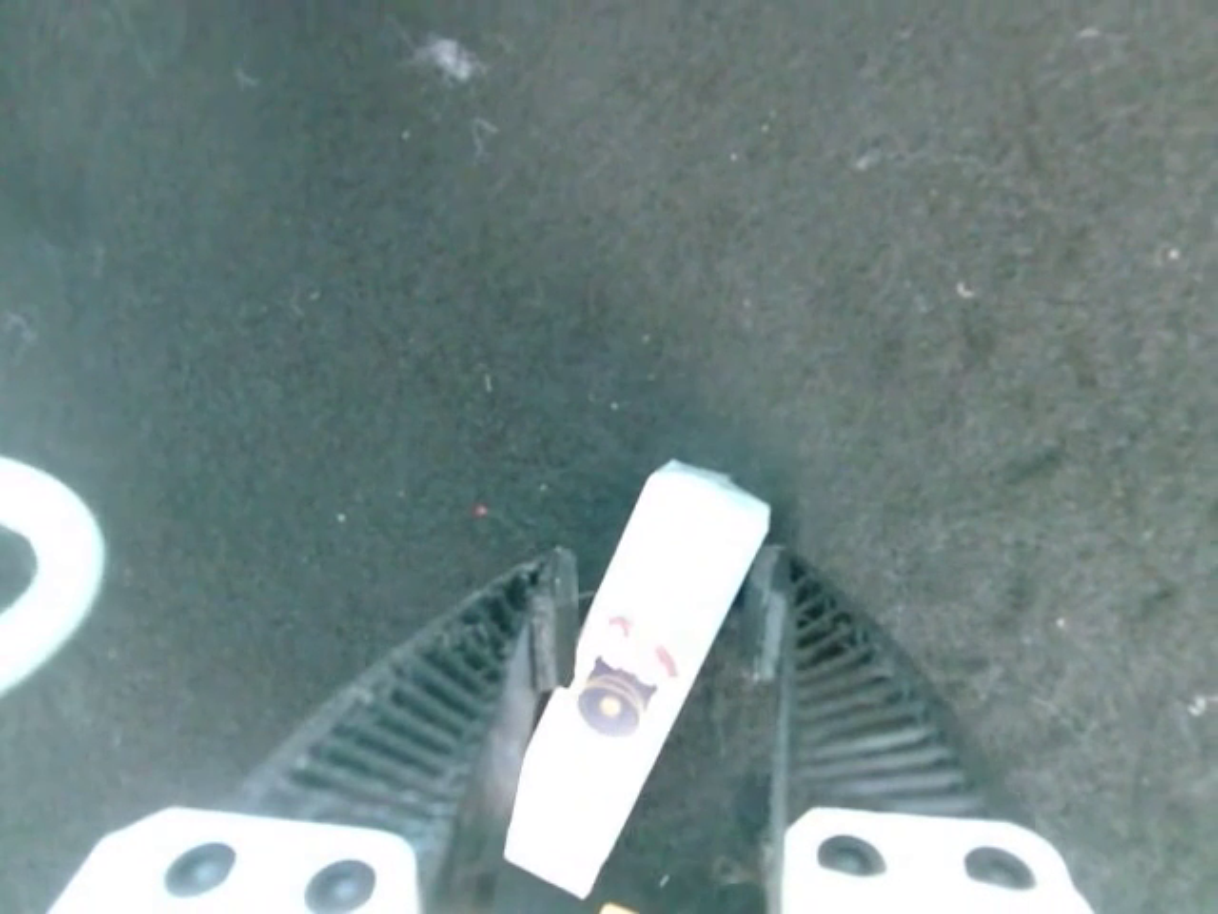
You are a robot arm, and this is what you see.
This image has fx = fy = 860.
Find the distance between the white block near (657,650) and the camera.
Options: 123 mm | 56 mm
123 mm
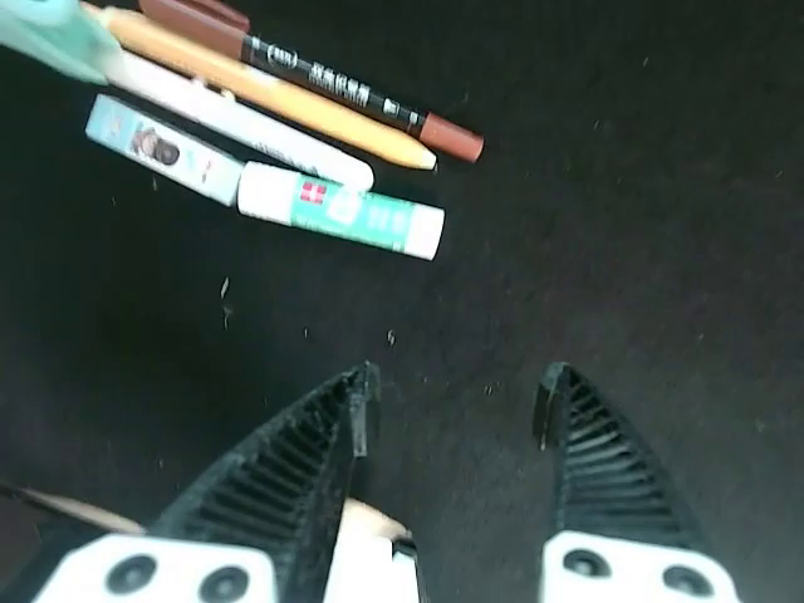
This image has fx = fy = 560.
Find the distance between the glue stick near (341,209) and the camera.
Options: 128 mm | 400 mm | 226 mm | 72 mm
226 mm
